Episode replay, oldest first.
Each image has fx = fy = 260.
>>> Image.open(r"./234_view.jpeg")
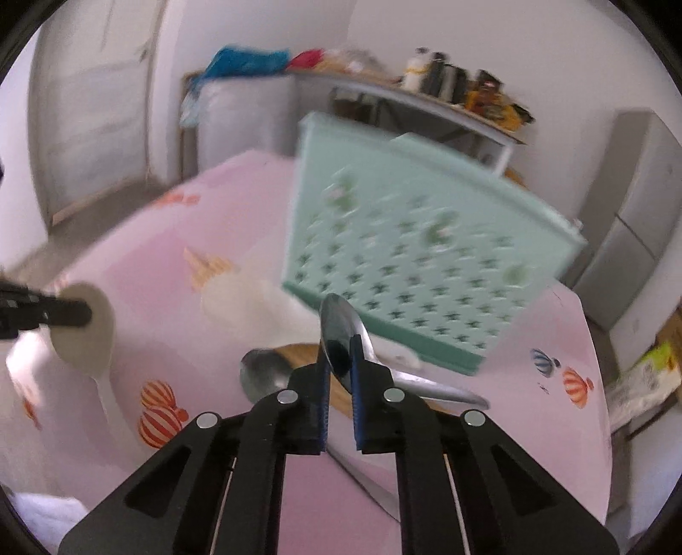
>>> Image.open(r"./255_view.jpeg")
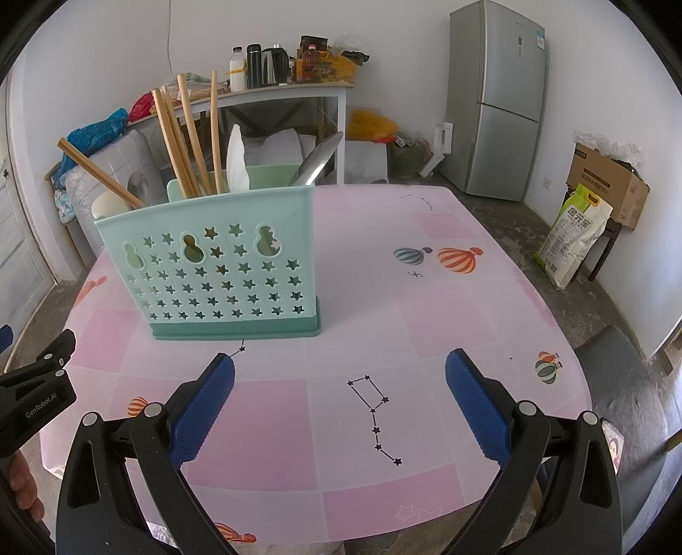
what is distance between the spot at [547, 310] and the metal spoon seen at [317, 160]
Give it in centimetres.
34.1 centimetres
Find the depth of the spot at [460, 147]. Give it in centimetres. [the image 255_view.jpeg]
166.6 centimetres
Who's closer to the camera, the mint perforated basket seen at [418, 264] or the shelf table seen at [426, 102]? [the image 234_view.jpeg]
the mint perforated basket
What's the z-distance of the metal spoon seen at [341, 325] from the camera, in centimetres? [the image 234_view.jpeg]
11.6 centimetres
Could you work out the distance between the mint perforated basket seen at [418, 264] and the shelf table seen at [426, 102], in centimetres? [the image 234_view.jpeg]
92.4 centimetres
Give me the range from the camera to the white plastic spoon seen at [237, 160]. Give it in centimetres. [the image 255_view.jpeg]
15.1 centimetres
